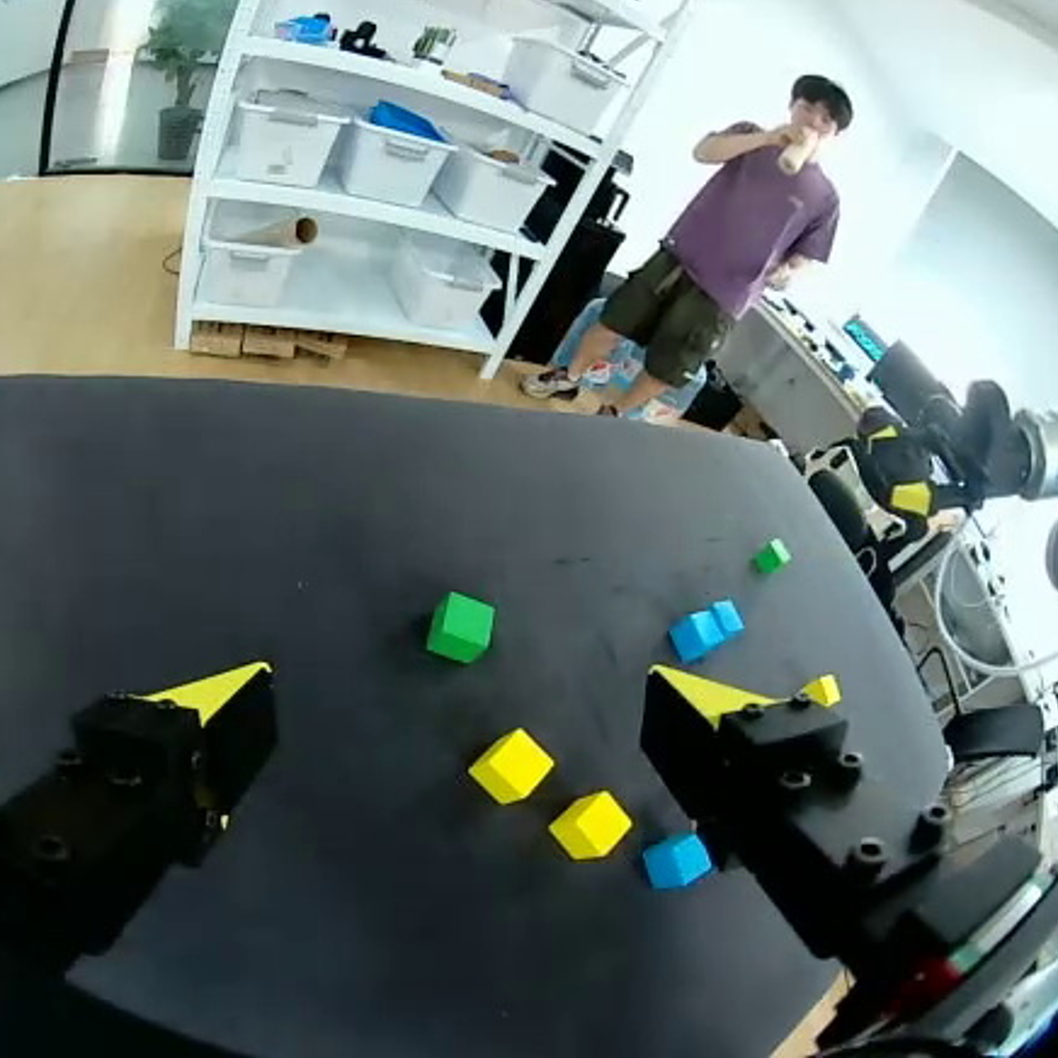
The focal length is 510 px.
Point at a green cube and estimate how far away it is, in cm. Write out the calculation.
Location: (459, 624)
Edges: (430, 618), (492, 639)
Apparent size = sqrt((492 - 430)^2 + (639 - 618)^2) = 65 px
Actual size: about 3.9 cm
Depth = focal length * actual size / apparent size = 510 * 3.9 / 65 = 30.6 cm
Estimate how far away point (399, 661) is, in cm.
29.3
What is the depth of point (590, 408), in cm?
205.0
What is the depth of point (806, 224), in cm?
110.6
